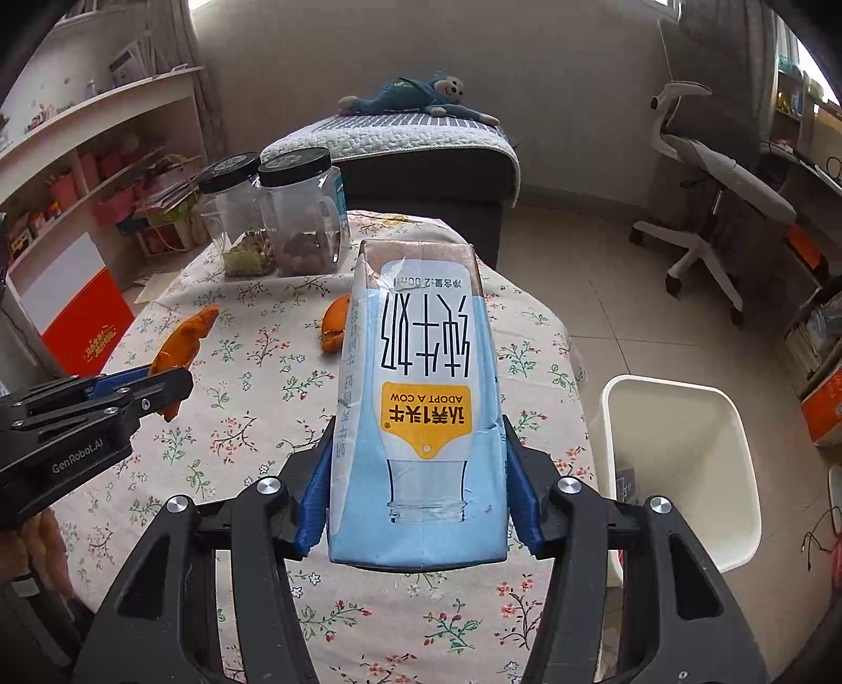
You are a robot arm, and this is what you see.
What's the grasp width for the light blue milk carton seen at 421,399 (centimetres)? 4.9 cm.
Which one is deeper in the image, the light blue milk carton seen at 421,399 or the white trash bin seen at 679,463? The white trash bin.
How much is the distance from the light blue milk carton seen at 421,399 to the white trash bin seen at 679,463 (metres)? 0.458 m.
